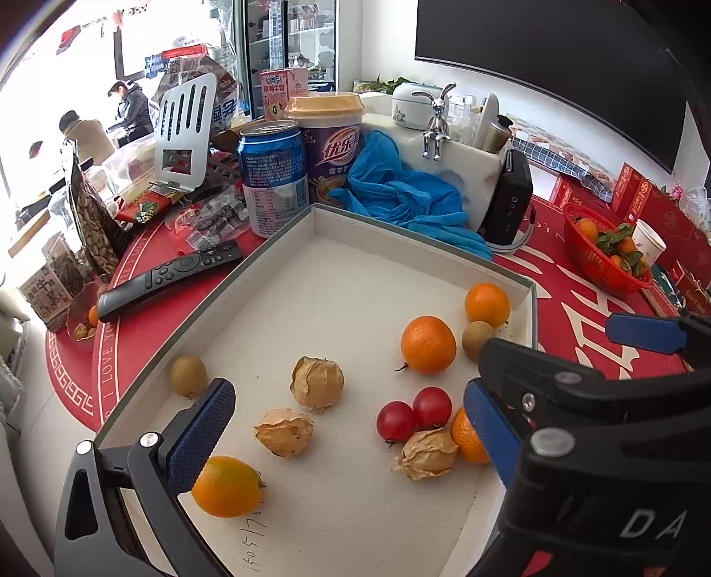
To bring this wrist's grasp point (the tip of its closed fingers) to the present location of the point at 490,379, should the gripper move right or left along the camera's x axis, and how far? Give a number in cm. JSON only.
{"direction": "right", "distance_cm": 4.7}

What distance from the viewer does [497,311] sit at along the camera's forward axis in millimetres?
177

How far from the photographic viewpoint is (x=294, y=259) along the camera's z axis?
237 mm

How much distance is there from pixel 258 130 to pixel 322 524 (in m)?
0.288

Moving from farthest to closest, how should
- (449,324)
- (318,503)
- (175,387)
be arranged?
(449,324) > (175,387) > (318,503)

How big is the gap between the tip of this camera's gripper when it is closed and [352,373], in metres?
0.038

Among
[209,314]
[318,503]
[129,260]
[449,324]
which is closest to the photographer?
[318,503]

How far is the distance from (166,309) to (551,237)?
0.468m

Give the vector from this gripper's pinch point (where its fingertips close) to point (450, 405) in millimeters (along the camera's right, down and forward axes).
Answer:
(56, 21, 5)

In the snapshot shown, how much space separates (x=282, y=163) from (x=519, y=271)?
25.3cm

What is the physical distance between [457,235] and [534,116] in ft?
5.757

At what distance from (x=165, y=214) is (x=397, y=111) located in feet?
1.095

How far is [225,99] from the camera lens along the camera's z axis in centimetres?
27.1

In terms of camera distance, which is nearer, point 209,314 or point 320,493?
point 320,493

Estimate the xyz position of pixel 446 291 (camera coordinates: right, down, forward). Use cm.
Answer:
(8.2, -1.0, 21.7)

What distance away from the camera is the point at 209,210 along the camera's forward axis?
26.7 cm

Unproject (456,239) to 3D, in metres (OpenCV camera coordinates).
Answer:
(0.098, -0.058, 0.230)

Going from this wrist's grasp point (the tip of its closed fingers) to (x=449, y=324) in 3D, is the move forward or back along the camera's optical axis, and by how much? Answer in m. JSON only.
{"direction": "forward", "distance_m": 0.065}

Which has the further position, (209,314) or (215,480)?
(209,314)

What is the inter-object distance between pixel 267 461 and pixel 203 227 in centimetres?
23.7

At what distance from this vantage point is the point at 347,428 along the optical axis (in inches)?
5.69

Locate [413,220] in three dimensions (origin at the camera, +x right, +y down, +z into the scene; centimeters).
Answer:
(5.7, -7.4, 23.1)

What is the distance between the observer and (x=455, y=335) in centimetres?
18.9

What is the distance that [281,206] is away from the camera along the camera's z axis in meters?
0.234

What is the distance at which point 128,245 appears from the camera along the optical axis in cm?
27.9

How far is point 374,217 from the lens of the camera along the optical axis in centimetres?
24.5

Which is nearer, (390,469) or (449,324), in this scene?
(390,469)
